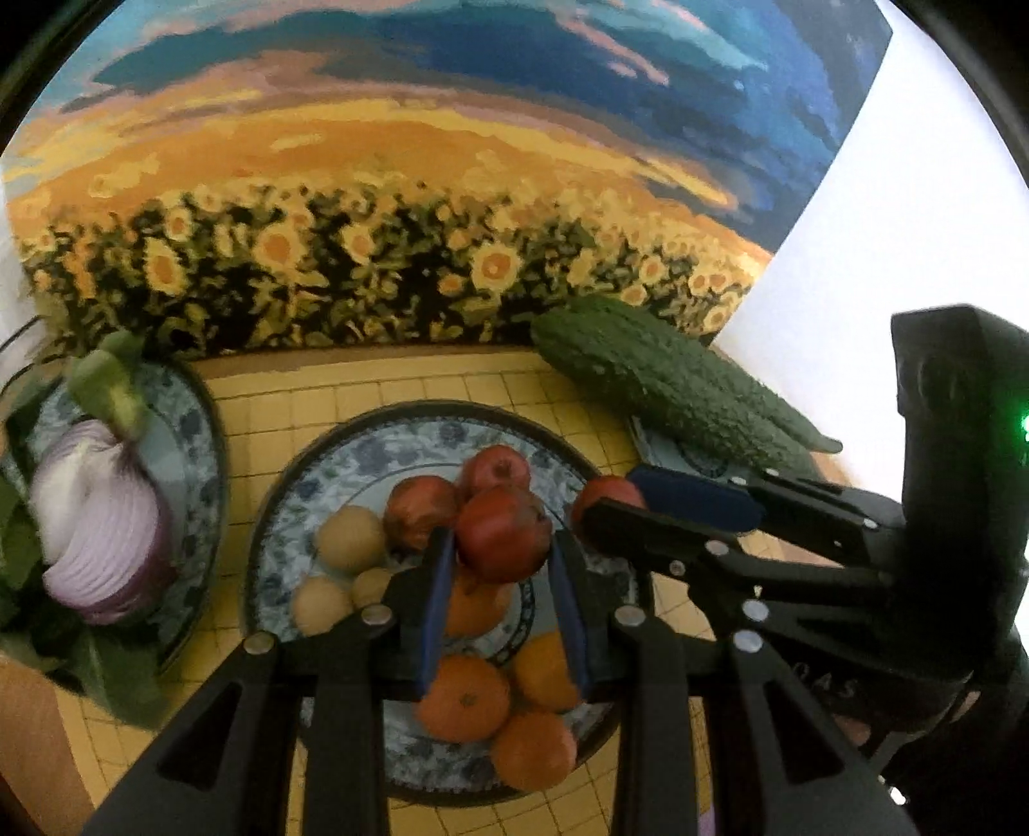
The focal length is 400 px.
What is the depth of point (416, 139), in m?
0.12
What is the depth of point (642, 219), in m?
0.19
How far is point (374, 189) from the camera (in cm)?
13.9
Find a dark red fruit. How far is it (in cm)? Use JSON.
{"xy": [500, 525], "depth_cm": 11.0}
